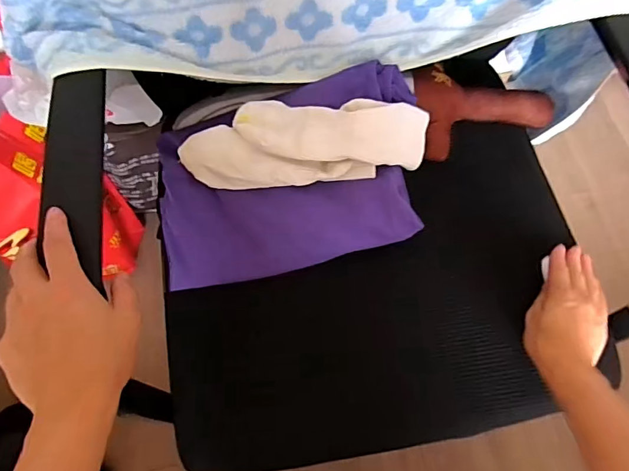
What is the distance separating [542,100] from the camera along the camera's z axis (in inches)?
22.97

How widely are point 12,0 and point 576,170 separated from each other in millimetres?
1133

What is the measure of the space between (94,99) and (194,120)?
0.558 feet

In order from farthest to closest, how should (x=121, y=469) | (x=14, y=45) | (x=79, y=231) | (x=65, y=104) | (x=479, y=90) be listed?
(x=121, y=469) > (x=479, y=90) > (x=14, y=45) > (x=65, y=104) > (x=79, y=231)

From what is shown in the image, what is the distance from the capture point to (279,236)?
0.50 m

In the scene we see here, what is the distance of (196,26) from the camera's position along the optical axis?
0.47 m

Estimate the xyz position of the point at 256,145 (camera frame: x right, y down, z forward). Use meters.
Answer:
(-0.059, -0.093, 0.469)

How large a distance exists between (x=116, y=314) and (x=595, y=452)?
0.37 m

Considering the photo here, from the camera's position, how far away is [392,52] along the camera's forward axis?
0.53 metres

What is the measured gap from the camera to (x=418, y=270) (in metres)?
0.59

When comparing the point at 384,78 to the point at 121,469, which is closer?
the point at 384,78

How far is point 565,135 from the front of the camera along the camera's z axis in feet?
3.65

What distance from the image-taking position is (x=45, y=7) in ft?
1.46

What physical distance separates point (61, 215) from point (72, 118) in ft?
0.35

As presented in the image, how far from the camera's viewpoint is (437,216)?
597 millimetres

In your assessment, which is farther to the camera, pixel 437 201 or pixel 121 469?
pixel 121 469

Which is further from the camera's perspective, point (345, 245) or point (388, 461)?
point (388, 461)

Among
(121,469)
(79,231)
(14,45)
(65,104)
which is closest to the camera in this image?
(79,231)

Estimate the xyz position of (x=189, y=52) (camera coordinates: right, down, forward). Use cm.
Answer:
(-12.9, -19.0, 47.6)

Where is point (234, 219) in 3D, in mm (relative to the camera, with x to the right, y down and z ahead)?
(-89, -17, 510)

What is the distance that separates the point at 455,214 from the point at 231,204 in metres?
0.28

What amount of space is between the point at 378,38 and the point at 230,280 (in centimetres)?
31.6

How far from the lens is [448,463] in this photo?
0.87 m
